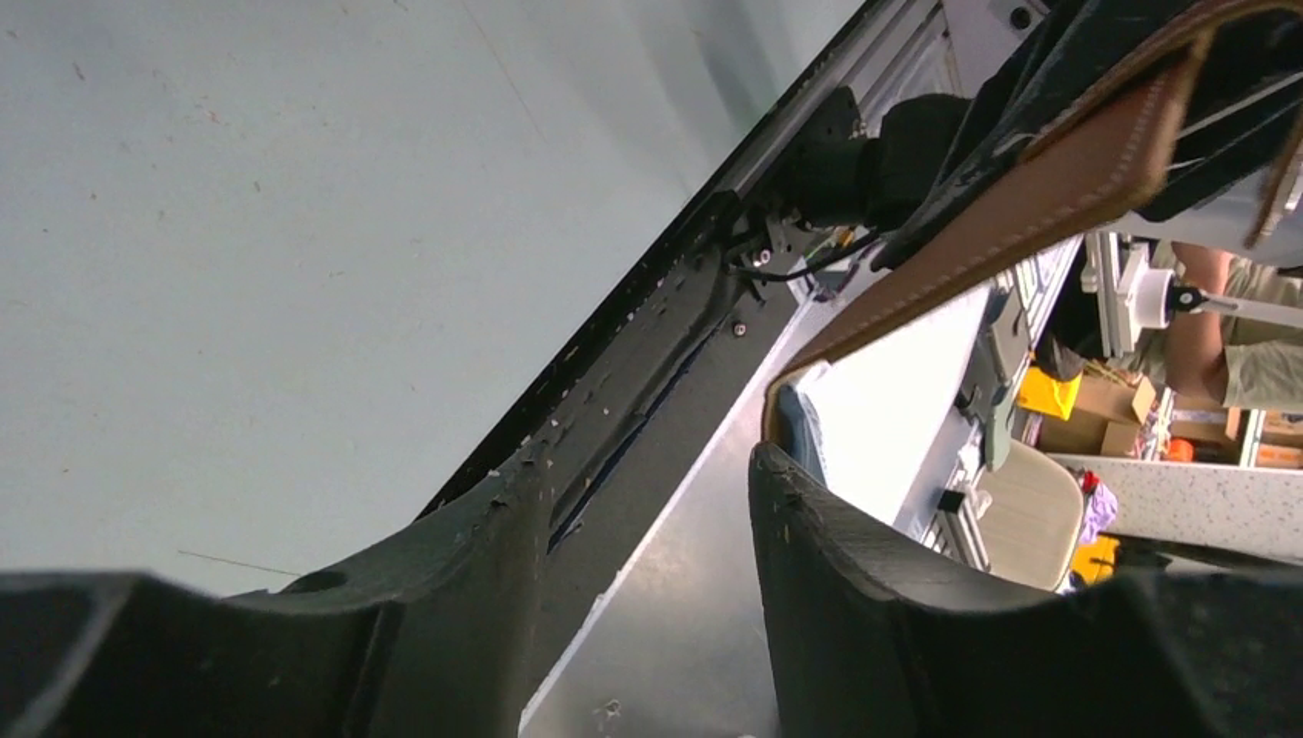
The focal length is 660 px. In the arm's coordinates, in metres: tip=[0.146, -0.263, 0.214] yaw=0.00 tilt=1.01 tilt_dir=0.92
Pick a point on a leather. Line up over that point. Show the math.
Leather: at (1007, 226)
Spot straight below the gripper: (336, 372)
Offset right in the picture ≈ 0.012 m
Offset up in the picture ≈ 0.046 m
Picture right, in the arm's axes = (cos(yaw), sin(yaw)) = (cos(0.00), sin(0.00)) = (1.000, 0.000)
Picture up, in the arm's axes = (-sin(yaw), cos(yaw)) = (0.000, 1.000)
Move = offset right × picture right + offset up × picture up = 0.012 × (1.000, 0.000) + 0.046 × (0.000, 1.000) = (0.012, 0.046) m
Goal = tip + move = (0.146, -0.263) + (0.012, 0.046) = (0.158, -0.217) m
Distance to move = √(0.012² + 0.046²) = 0.048 m
Lined up to begin with (within 0.02 m)? 0.048 ≥ 0.02, so no
